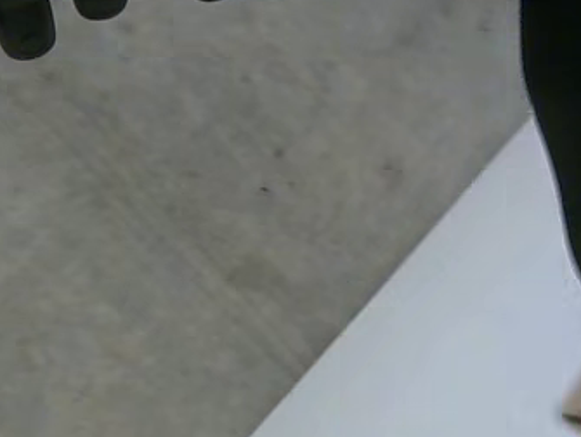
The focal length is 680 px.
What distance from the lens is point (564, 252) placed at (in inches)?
18.41

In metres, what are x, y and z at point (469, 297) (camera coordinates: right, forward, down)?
(0.132, 0.518, 0.060)

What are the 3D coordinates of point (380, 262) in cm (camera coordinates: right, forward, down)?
(9.0, 69.9, 4.6)

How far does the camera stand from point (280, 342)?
0.654 metres

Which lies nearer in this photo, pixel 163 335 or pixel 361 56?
pixel 163 335

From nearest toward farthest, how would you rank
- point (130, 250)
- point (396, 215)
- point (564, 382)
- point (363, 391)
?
1. point (564, 382)
2. point (363, 391)
3. point (130, 250)
4. point (396, 215)

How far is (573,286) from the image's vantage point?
0.427m

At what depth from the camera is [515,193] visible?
62.5 centimetres

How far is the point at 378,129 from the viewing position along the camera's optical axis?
2.348ft

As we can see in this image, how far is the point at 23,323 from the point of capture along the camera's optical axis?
1.887 ft

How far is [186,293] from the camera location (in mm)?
628

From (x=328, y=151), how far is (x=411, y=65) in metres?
0.137

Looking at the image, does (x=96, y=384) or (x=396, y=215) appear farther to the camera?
(x=396, y=215)

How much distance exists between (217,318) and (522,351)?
0.306m

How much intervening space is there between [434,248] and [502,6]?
304 millimetres

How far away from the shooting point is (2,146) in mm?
587

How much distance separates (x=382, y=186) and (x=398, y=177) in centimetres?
2.0

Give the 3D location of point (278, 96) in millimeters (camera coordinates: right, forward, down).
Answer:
(-13, 682, -120)

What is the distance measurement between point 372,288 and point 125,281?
246 millimetres

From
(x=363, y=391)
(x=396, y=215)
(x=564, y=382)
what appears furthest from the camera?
(x=396, y=215)

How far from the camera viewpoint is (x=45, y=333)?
58.1cm

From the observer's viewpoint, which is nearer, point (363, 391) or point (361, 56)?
point (363, 391)

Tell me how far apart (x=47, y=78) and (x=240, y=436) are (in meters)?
0.375
